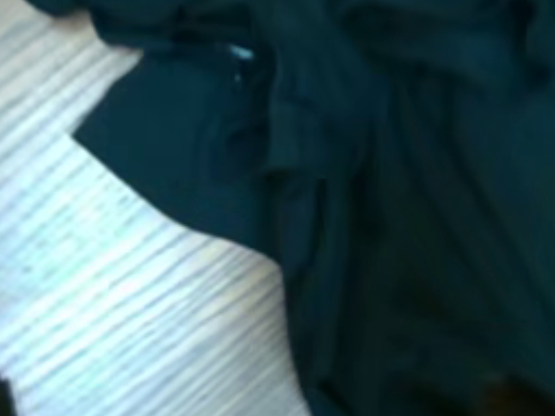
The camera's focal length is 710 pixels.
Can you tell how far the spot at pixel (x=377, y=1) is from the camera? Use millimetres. About 338mm.
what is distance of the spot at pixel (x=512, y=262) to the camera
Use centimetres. 35.9cm from the camera.
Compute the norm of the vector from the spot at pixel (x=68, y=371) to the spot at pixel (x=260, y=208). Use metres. They're about 0.127m apart.
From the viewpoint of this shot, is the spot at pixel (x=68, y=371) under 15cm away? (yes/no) No.
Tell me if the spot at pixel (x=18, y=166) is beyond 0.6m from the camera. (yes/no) No.
